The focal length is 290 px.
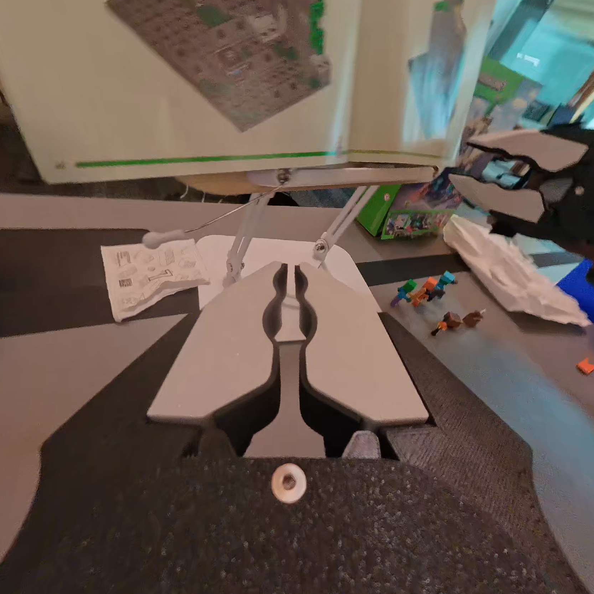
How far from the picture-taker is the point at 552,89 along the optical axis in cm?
468.1

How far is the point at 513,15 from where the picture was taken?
440.4 cm

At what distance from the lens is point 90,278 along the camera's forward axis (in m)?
0.282

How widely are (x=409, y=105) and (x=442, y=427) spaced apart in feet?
0.763

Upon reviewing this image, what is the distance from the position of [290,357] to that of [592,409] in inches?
16.02

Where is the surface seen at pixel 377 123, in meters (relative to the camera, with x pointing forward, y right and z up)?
(0.204, 0.058, 0.127)

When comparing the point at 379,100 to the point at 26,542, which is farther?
the point at 379,100

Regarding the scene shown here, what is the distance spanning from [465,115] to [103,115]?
33.0 centimetres

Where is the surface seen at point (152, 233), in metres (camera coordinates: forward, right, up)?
(0.200, -0.103, 0.045)

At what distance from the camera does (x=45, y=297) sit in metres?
0.256

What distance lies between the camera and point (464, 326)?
420 mm

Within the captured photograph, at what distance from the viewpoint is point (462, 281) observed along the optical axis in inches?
19.80

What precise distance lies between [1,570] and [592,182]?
0.386 meters

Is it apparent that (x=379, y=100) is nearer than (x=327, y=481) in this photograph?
No

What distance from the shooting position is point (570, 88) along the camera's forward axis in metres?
4.559

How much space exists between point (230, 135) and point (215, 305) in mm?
108

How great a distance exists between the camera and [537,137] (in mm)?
258

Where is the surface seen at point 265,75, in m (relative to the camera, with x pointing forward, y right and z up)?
(0.151, -0.018, 0.121)

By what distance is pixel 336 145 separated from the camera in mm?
196
